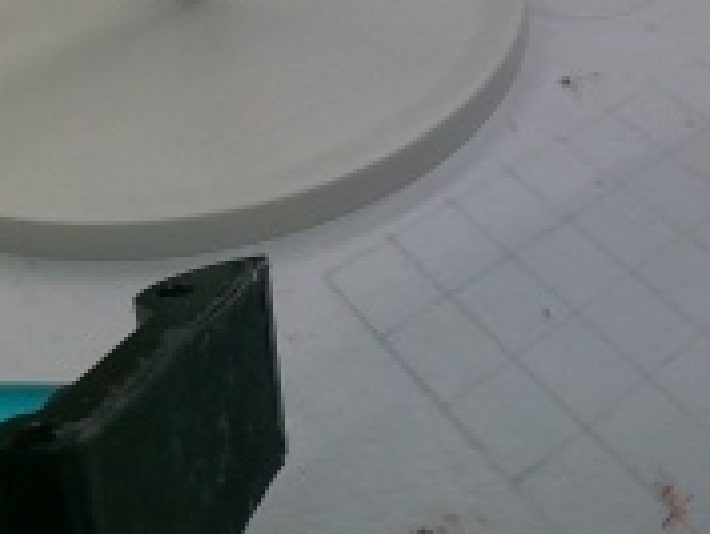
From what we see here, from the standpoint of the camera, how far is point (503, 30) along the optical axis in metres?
0.259

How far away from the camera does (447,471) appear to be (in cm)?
17.9

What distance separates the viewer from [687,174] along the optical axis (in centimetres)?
22.6

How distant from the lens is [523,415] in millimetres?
185

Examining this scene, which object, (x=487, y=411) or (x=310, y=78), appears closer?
(x=487, y=411)

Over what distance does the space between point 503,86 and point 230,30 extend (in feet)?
0.270

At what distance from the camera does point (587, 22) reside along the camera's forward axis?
0.904ft

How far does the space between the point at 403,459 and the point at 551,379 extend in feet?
0.122

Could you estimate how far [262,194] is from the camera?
22.3 centimetres

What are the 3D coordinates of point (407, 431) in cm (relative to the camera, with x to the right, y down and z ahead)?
(1.2, 3.5, 18.6)

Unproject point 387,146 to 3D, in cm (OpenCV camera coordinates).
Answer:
(0.9, -3.1, 23.0)

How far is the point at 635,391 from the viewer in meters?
0.185

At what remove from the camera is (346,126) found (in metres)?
0.237

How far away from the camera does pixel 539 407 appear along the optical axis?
0.185 m

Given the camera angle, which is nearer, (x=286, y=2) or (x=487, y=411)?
(x=487, y=411)

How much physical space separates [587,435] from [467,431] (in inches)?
1.00

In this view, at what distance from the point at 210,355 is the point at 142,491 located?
0.054 feet

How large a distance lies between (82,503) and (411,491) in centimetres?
11.7

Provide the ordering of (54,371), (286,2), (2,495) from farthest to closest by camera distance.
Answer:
(286,2) > (54,371) > (2,495)

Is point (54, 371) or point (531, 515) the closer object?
point (531, 515)

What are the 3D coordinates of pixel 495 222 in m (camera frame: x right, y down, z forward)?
(0.036, -0.011, 0.223)

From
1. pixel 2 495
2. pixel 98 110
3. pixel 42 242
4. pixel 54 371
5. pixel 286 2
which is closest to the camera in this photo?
pixel 2 495

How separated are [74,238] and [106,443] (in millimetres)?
163
